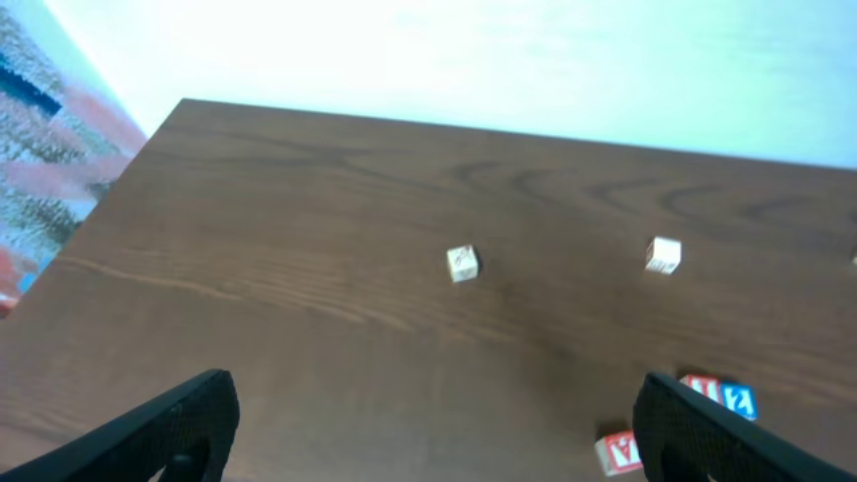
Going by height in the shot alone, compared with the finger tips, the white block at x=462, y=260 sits higher.
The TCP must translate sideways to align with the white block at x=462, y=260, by 4 cm to the right.
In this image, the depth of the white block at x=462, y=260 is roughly 52 cm.
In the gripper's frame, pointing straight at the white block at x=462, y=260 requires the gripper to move down.
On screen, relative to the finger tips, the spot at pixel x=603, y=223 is higher.
